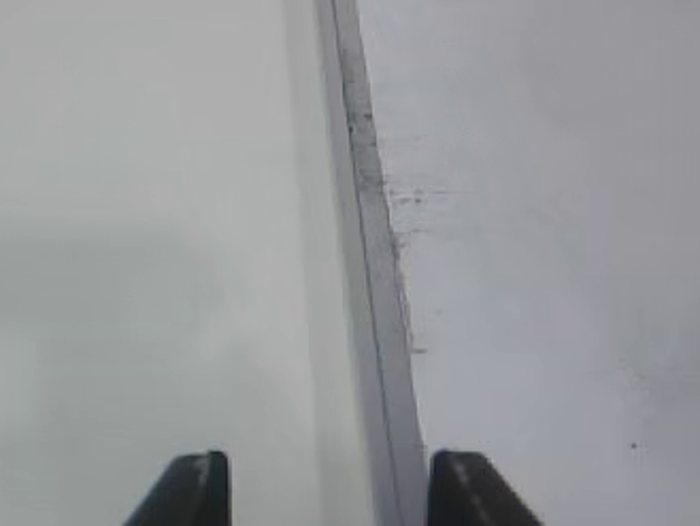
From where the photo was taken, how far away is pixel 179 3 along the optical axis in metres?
0.49

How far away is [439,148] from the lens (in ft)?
1.38

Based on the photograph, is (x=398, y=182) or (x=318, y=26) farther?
(x=318, y=26)

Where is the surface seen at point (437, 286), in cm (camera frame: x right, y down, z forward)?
(3.1, 0.8, 37.9)

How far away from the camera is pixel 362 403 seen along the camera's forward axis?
35.3 centimetres

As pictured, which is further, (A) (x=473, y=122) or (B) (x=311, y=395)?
(A) (x=473, y=122)

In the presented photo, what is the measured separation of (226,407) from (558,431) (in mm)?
110

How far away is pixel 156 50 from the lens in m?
0.47

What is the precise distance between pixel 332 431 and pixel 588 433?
8.3 centimetres

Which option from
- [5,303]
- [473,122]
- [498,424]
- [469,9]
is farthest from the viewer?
[469,9]

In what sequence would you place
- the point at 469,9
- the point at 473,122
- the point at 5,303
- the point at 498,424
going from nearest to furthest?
1. the point at 498,424
2. the point at 5,303
3. the point at 473,122
4. the point at 469,9

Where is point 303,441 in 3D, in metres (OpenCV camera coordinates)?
(-0.016, 0.059, 0.346)

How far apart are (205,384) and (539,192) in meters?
0.15

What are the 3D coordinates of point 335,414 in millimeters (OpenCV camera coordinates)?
(-5, 51, 352)

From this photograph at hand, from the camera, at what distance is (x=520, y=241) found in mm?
391

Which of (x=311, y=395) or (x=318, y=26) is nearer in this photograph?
(x=311, y=395)

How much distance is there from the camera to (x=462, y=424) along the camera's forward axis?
0.34 meters

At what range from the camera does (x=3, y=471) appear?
0.34 m

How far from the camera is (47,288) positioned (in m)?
0.39

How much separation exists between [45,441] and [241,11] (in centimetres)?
23.0

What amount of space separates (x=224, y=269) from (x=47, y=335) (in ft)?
0.22

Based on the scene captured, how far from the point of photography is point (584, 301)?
374 mm

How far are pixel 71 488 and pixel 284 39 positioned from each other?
0.23 metres
